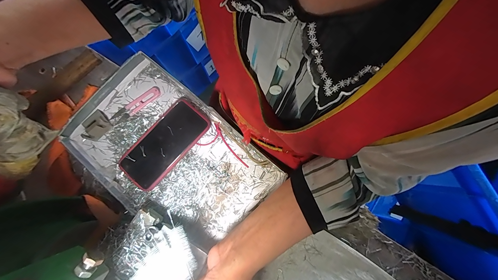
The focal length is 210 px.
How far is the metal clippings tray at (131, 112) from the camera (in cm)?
36.7
